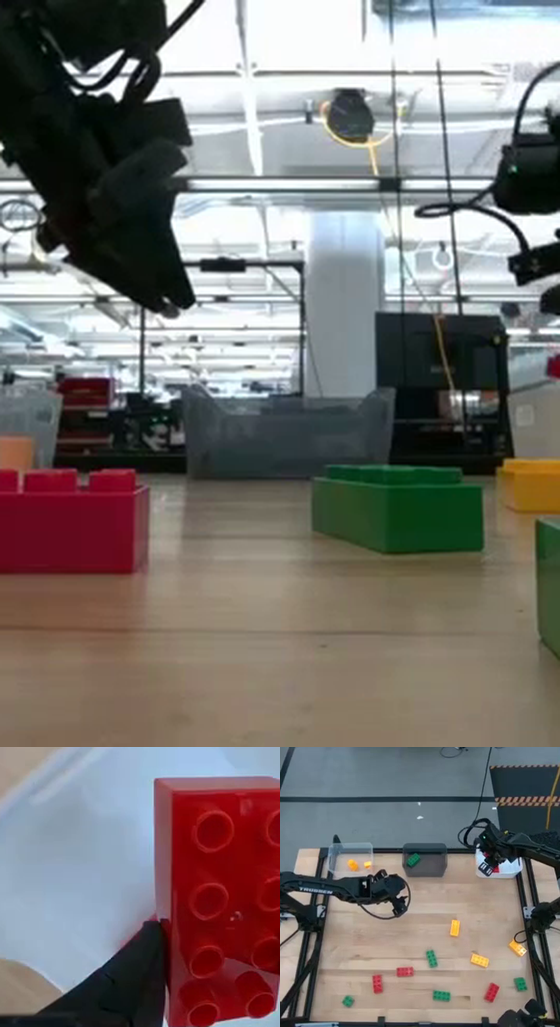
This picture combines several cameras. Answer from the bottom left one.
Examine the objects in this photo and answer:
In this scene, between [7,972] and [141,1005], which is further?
[7,972]

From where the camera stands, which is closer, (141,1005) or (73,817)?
(141,1005)

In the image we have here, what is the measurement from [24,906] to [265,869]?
0.128 m

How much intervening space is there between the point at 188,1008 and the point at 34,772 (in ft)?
0.414

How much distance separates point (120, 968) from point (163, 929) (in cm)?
2.4

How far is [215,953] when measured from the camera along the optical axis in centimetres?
9.1

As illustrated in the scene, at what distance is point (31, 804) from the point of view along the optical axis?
7.00 inches

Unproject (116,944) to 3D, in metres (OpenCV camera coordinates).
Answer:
(-0.011, 0.028, 0.195)

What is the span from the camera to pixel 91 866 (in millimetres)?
187

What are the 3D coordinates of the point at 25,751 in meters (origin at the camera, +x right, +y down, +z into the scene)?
(-0.051, -0.062, 0.177)

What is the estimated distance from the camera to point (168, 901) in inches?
3.55

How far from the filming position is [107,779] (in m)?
0.183

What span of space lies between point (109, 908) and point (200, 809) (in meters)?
0.118

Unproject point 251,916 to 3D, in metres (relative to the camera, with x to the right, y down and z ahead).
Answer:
(0.027, 0.007, 0.090)

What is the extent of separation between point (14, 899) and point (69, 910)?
25mm

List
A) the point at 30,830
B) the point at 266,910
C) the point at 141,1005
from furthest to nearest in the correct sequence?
the point at 30,830 > the point at 266,910 > the point at 141,1005

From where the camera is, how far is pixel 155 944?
0.088 meters

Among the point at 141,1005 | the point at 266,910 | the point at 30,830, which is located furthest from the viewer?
the point at 30,830

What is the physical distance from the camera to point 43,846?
181mm

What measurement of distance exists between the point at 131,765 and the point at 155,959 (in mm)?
126

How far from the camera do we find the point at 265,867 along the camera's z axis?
0.086 metres

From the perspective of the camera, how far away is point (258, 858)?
0.085m

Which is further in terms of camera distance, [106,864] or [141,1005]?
[106,864]
